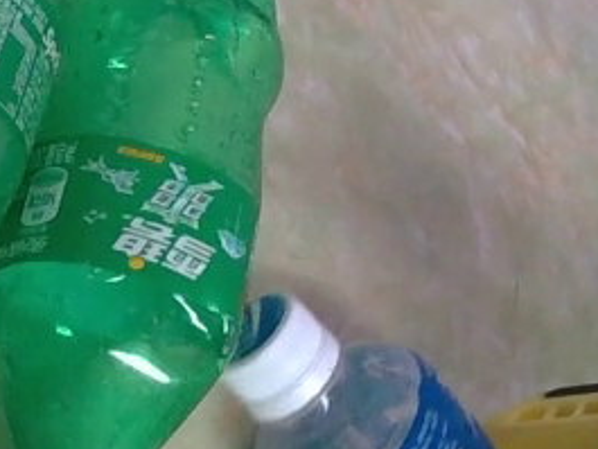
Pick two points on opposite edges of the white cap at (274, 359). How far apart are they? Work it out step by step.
Actual span ~ 2.9 cm
Endpoints: (239, 395), (314, 320)
Span in pixels = sqrt((314 - 239)**2 + (395 - 320)**2) = 106 px
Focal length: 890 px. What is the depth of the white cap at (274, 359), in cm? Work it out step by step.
Depth = focal length * actual span / span in pixels = 890 * 2.9 / 106 = 24.3 cm
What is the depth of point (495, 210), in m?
0.440
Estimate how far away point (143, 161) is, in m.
0.196
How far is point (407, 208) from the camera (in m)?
0.378
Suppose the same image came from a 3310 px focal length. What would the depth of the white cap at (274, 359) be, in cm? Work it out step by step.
Depth = focal length * actual span / span in pixels = 3310 * 2.9 / 106 = 90.6 cm
